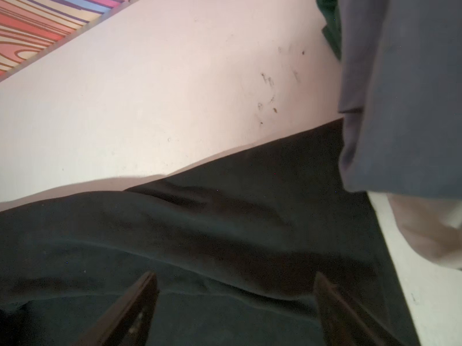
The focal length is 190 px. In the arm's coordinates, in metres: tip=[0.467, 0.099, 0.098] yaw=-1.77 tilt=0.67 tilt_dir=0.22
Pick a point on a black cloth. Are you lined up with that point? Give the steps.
Black cloth: at (235, 228)
Spot straight below the gripper: (259, 246)
Error right in the image ≈ -0.020 m
Error up in the image ≈ 0.014 m
Image right, in the arm's axes = (cos(yaw), sin(yaw)) = (cos(-1.77), sin(-1.77)) = (-0.198, -0.980)
Image up, in the arm's axes = (-sin(yaw), cos(yaw)) = (0.980, -0.198)
Move = error right × image right + error up × image up = -0.020 × (-0.198, -0.980) + 0.014 × (0.980, -0.198) = (0.018, 0.017) m
New position = tip + move = (0.467, 0.099) + (0.018, 0.017) = (0.485, 0.116) m
Distance to move = √(0.018² + 0.017²) = 0.025 m
Lined up (within 0.02 m)? 0.025 ≥ 0.02, so no
